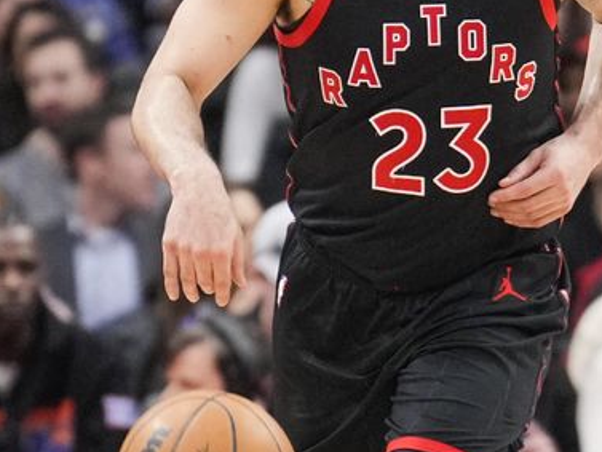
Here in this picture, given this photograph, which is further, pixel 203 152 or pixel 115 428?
pixel 115 428

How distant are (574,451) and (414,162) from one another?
18.9 feet

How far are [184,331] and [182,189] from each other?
19.2 ft

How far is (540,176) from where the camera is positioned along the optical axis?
10.2m

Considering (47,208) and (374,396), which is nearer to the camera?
(374,396)

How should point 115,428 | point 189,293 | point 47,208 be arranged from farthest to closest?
point 47,208, point 115,428, point 189,293

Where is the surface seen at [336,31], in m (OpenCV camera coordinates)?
(0.08, -0.44, 10.34)

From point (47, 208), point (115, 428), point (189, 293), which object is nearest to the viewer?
point (189, 293)

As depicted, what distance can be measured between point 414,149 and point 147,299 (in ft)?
24.8

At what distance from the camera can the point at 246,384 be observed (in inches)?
598

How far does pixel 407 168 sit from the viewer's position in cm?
1040

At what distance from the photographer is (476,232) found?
10.5 metres

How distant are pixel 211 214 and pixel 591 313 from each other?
269 inches

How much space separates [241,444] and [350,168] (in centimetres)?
68

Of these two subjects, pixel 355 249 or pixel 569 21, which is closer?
pixel 355 249

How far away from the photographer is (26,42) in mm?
19846

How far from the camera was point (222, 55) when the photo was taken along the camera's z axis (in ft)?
33.8

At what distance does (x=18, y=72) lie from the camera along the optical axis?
19894 mm

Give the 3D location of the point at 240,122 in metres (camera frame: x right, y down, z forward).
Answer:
(-0.26, -0.44, 19.57)

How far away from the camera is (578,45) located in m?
19.0

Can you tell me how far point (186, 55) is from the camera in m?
10.3

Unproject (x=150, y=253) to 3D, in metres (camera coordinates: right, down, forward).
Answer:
(-0.60, 0.11, 18.19)

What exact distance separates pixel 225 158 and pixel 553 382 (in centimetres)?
376
